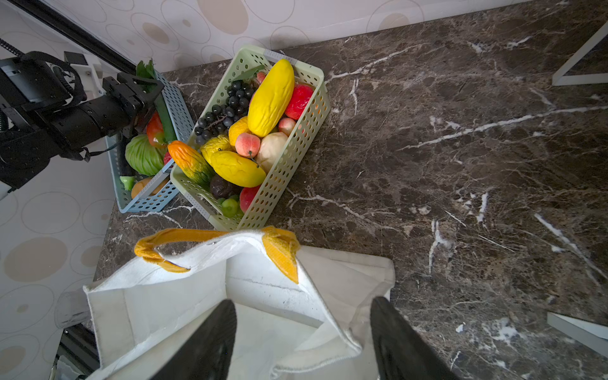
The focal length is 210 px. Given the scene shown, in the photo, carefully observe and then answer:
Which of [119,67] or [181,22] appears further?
[119,67]

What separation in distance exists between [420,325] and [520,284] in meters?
0.128

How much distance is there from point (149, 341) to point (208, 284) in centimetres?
10.2

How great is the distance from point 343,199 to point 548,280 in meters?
0.265

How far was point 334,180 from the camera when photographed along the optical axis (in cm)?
38.0

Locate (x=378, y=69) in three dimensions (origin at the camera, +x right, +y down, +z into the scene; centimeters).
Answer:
(13.6, -20.4, 38.9)

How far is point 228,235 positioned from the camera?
0.182 metres

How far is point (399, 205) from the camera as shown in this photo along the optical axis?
0.332 metres

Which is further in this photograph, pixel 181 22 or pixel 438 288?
pixel 181 22

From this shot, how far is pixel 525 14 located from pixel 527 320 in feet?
1.315

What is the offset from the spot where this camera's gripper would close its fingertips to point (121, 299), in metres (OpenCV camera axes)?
(-0.200, 0.064, 0.140)

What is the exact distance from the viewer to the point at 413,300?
0.301m

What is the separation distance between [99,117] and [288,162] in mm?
331

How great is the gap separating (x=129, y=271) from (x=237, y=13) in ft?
1.592

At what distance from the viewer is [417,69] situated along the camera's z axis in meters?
0.362

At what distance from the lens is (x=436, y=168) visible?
32.2cm

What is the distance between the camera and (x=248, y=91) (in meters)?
0.412

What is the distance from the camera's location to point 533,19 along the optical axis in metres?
0.312

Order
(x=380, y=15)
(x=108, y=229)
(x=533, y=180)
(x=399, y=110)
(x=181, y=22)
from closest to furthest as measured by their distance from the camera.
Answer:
1. (x=533, y=180)
2. (x=399, y=110)
3. (x=380, y=15)
4. (x=181, y=22)
5. (x=108, y=229)

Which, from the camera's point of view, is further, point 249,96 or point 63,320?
point 63,320

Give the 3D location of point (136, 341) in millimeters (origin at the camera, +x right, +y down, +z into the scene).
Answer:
(-187, 161, 237)

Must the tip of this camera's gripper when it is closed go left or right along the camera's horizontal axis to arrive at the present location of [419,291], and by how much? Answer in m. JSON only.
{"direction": "right", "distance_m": 0.164}

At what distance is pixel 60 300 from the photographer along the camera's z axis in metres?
0.568

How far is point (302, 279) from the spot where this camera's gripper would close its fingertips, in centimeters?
5.6

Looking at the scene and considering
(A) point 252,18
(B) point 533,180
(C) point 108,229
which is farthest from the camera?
(C) point 108,229

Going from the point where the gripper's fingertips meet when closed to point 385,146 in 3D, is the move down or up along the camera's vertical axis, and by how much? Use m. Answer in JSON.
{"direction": "up", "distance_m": 0.115}

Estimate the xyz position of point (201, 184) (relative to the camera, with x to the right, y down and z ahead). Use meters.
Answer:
(-0.209, -0.006, 0.433)
